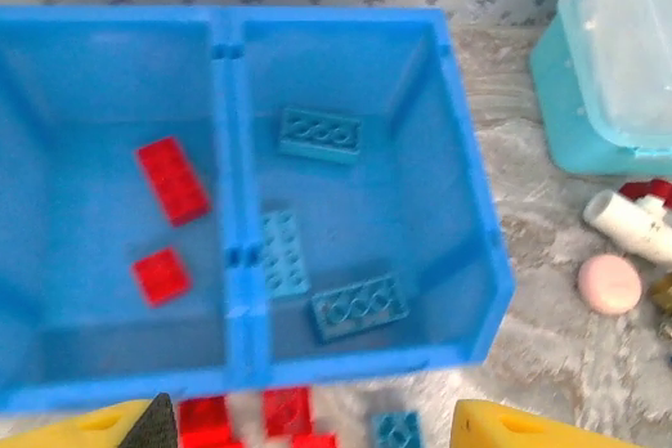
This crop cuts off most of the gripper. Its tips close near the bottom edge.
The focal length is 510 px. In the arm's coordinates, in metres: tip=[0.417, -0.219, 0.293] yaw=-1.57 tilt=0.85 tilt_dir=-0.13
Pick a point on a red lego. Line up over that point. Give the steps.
Red lego: at (162, 278)
Where the gripper would land: (252, 440)
Offset right in the picture ≈ -0.067 m
Offset up in the picture ≈ 0.105 m
Picture right, in the arm's axes = (cos(yaw), sin(yaw)) = (cos(-1.57), sin(-1.57)) = (0.001, -1.000)
Picture up, in the arm's axes = (-sin(yaw), cos(yaw)) = (1.000, 0.001)
Move = offset right × picture right + offset up × picture up = -0.067 × (0.001, -1.000) + 0.105 × (1.000, 0.001) = (0.105, 0.067) m
Goal = tip + move = (0.417, -0.219) + (0.105, 0.067) = (0.522, -0.152) m
Distance to move = √(0.105² + 0.067²) = 0.125 m
Lined up already (within 0.02 m)? 0.125 ≥ 0.02, so no
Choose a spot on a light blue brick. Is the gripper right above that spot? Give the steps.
Light blue brick: at (328, 137)
Where the gripper would land: (252, 440)
Offset right in the picture ≈ 0.052 m
Offset up in the picture ≈ 0.231 m
Picture right, in the arm's axes = (cos(yaw), sin(yaw)) = (cos(-1.57), sin(-1.57)) = (0.001, -1.000)
Picture up, in the arm's axes = (-sin(yaw), cos(yaw)) = (1.000, 0.001)
Move = offset right × picture right + offset up × picture up = 0.052 × (0.001, -1.000) + 0.231 × (1.000, 0.001) = (0.231, -0.052) m
Goal = tip + move = (0.417, -0.219) + (0.231, -0.052) = (0.648, -0.271) m
Distance to move = √(0.231² + (-0.052)²) = 0.237 m
Lined up (within 0.02 m)? 0.237 ≥ 0.02, so no
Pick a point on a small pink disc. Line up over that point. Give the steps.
Small pink disc: at (609, 282)
Where the gripper would land: (252, 440)
Offset right in the picture ≈ 0.279 m
Offset up in the picture ≈ 0.118 m
Picture right, in the arm's axes = (cos(yaw), sin(yaw)) = (cos(-1.57), sin(-1.57)) = (0.001, -1.000)
Picture up, in the arm's axes = (-sin(yaw), cos(yaw)) = (1.000, 0.001)
Move = offset right × picture right + offset up × picture up = 0.279 × (0.001, -1.000) + 0.118 × (1.000, 0.001) = (0.118, -0.279) m
Goal = tip + move = (0.417, -0.219) + (0.118, -0.279) = (0.535, -0.498) m
Distance to move = √(0.118² + (-0.279)²) = 0.303 m
Lined up already (within 0.02 m)? 0.303 ≥ 0.02, so no
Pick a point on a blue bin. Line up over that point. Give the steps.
Blue bin: at (48, 327)
Where the gripper would land: (252, 440)
Offset right in the picture ≈ -0.145 m
Offset up in the picture ≈ 0.072 m
Picture right, in the arm's axes = (cos(yaw), sin(yaw)) = (cos(-1.57), sin(-1.57)) = (0.001, -1.000)
Picture up, in the arm's axes = (-sin(yaw), cos(yaw)) = (1.000, 0.001)
Move = offset right × picture right + offset up × picture up = -0.145 × (0.001, -1.000) + 0.072 × (1.000, 0.001) = (0.072, 0.145) m
Goal = tip + move = (0.417, -0.219) + (0.072, 0.145) = (0.489, -0.074) m
Distance to move = √(0.072² + 0.145²) = 0.162 m
Lined up already (within 0.02 m)? 0.162 ≥ 0.02, so no
